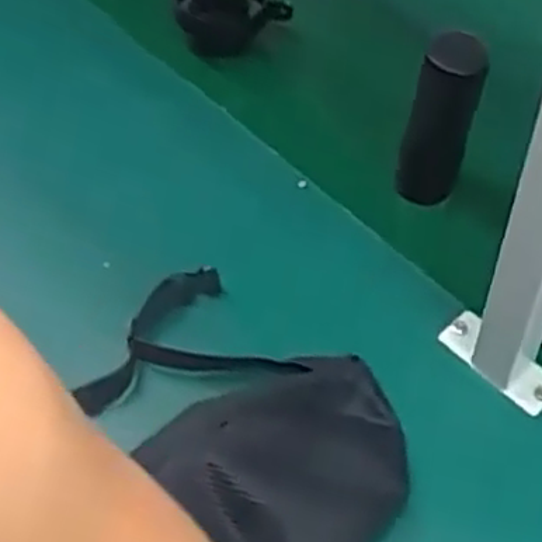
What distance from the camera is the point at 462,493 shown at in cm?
68.2

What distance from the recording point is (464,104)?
0.74m

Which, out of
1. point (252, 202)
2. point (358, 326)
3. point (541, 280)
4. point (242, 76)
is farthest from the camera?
point (242, 76)

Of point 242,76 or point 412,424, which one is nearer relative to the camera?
point 412,424

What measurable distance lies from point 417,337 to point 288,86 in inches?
14.21

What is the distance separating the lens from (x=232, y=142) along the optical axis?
0.90 metres

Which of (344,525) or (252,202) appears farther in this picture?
(252,202)

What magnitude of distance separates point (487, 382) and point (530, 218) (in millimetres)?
183

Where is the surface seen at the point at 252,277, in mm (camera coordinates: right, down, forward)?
(-16, 5, 808)

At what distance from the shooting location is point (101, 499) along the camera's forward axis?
28.8 centimetres

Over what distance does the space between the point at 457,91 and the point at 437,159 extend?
0.246ft

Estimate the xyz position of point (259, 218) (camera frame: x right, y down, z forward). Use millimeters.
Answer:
(-11, -49, 843)

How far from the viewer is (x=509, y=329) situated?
67.1cm

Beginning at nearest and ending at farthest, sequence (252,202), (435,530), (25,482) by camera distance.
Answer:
(25,482), (435,530), (252,202)

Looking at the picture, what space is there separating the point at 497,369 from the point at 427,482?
0.10 meters

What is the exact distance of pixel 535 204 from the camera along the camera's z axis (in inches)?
22.28

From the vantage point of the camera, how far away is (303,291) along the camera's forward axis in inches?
31.23

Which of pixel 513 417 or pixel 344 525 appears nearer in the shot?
pixel 344 525

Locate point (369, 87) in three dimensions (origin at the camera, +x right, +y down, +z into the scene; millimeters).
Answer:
(105, -194, 944)

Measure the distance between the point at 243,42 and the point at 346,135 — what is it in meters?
0.15

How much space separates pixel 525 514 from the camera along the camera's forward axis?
2.179 ft

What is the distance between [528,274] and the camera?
0.62m

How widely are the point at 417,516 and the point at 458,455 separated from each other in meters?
0.05
